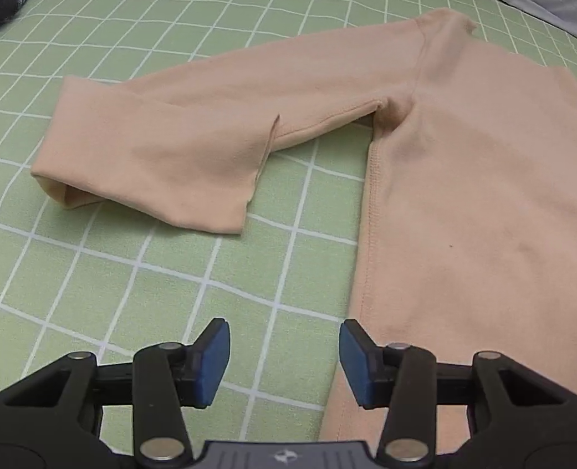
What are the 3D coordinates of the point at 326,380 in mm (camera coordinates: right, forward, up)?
(20, 206, -76)

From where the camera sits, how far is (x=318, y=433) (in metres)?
0.192

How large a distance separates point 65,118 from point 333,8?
0.287 metres

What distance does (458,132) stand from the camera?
11.84 inches

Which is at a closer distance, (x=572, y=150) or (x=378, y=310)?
(x=378, y=310)

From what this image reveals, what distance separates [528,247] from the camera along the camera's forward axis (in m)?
0.250

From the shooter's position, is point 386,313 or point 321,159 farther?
point 321,159

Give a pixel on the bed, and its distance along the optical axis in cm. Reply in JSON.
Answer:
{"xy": [8, 271], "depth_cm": 21.7}

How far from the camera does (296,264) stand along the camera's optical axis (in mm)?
238

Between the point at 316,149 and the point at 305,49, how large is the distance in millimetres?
119

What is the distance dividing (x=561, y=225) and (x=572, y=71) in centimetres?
26.8

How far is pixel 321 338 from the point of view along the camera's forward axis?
8.55 inches

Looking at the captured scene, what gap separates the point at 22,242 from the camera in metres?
0.228

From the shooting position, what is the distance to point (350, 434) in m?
0.191

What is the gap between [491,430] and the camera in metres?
0.061

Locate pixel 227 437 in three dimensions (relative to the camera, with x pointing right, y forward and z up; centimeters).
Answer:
(-3.0, 18.7, -10.1)

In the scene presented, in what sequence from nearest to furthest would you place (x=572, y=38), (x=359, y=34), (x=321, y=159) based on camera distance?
(x=321, y=159) → (x=359, y=34) → (x=572, y=38)

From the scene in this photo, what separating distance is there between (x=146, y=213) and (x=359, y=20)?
28.5cm
